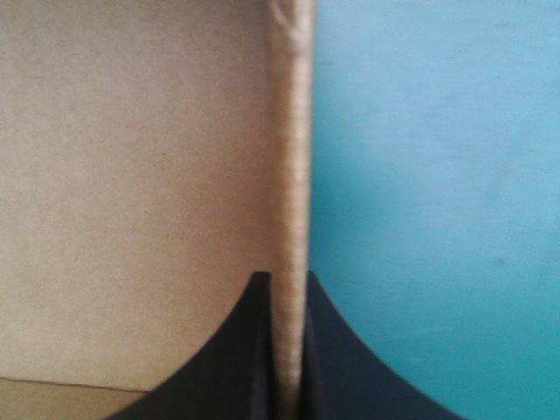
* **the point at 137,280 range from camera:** 19cm
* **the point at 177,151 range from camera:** 17cm
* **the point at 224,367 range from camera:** 7cm
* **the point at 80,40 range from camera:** 17cm
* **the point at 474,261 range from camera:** 18cm
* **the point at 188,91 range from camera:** 17cm
